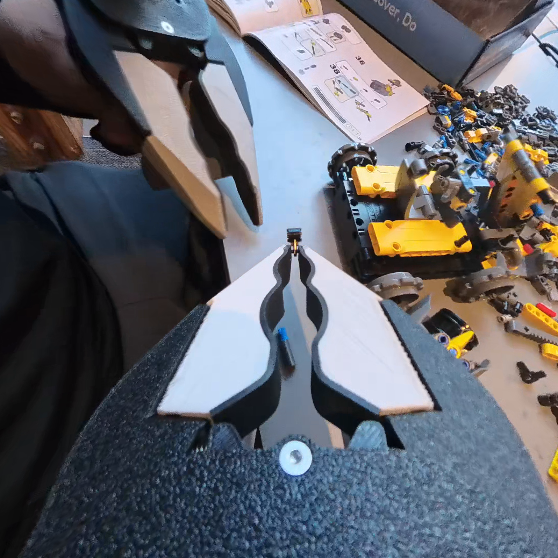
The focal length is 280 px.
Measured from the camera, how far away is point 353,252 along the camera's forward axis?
0.625 ft

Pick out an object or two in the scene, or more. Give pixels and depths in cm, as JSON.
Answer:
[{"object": "dark box", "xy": [416, 14], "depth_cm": 31.9}, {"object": "grey table", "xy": [289, 167], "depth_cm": 24.0}, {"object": "small black pin", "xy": [293, 234], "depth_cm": 14.9}, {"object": "open booklet", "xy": [325, 62], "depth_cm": 29.7}]

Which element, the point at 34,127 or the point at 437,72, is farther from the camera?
the point at 34,127

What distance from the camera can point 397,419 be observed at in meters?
0.06

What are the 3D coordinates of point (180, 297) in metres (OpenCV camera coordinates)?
(-0.103, 0.020, 0.310)

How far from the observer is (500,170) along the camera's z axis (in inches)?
7.64

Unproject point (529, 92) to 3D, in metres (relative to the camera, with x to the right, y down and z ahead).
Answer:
(0.358, -0.266, 0.375)

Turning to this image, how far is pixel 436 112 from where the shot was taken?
31.0cm

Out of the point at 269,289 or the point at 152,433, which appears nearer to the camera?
the point at 152,433

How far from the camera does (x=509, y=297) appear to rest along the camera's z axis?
8.35 inches

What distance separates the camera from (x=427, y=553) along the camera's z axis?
0.04 metres

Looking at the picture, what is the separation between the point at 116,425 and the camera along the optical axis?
0.06 meters

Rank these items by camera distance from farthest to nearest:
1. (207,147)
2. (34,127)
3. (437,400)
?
1. (34,127)
2. (207,147)
3. (437,400)

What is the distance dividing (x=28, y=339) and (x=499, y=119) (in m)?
0.50

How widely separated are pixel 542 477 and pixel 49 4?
0.41m

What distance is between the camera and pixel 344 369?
2.84 inches

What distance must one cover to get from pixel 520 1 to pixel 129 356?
1.869ft

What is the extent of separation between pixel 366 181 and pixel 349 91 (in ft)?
0.54
